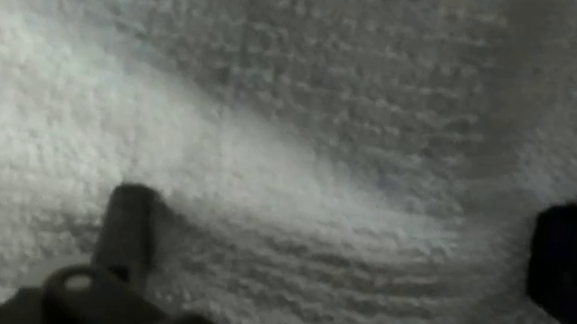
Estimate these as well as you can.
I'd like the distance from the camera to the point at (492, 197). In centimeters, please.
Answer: 14.7 centimeters
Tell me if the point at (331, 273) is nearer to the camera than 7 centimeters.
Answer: No
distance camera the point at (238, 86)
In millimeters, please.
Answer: 140 millimeters
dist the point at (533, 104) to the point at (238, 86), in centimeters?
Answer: 5.8 centimeters
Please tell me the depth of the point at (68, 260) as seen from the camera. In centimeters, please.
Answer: 15.4 centimeters
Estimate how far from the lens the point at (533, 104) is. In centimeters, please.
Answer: 14.5 centimeters
